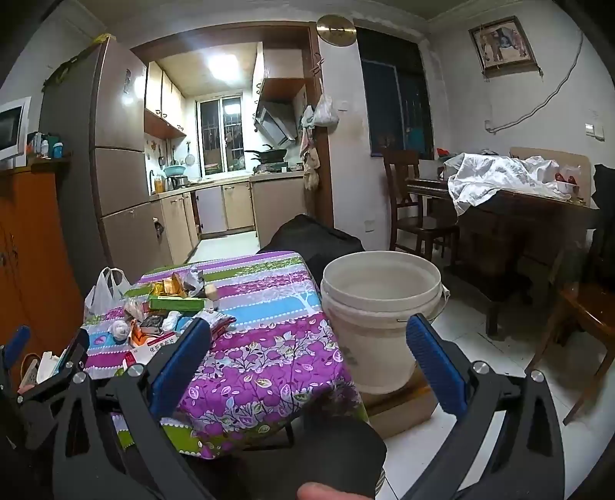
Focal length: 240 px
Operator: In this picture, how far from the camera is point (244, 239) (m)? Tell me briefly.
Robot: Relative to the camera, point (244, 239) sits at a depth of 3.06 meters.
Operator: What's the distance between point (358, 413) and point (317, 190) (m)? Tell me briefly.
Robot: The vector from point (358, 413) to point (317, 190) has a length of 1.74 meters.
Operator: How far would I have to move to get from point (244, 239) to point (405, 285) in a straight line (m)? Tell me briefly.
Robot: In the real scene, point (244, 239) and point (405, 285) are separated by 2.77 meters, point to point.
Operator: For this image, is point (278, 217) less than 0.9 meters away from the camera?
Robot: No.
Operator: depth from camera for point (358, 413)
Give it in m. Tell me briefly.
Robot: Point (358, 413) lies at roughly 0.30 meters from the camera.
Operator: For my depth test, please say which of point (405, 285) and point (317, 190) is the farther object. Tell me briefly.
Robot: Out of point (405, 285) and point (317, 190), the one further from the camera is point (317, 190).
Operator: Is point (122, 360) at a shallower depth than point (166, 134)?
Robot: Yes.
